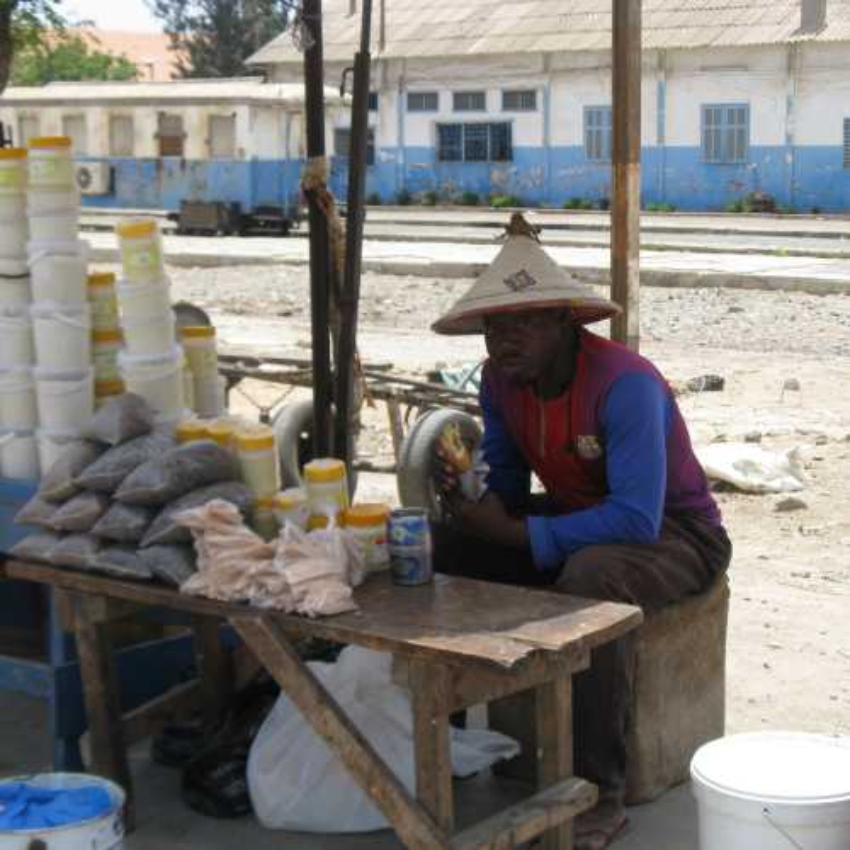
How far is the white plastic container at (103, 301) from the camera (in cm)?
446.1
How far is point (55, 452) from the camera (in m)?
4.32
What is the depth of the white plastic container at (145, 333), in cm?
426.6
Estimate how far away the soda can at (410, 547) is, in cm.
369.5
